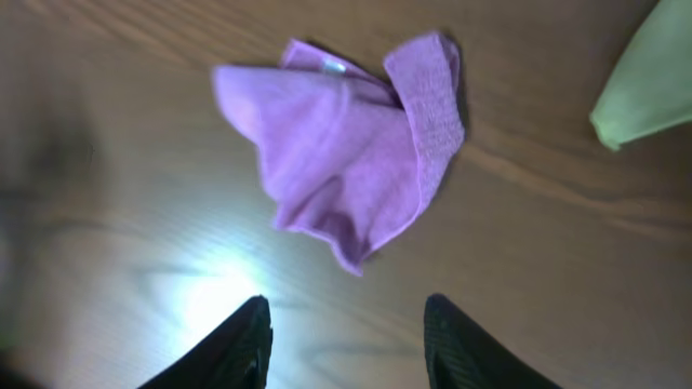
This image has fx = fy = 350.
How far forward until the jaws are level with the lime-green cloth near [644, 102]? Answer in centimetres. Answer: 23.9 cm ahead.
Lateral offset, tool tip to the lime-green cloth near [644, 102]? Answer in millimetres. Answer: My estimate is 262 mm to the right.
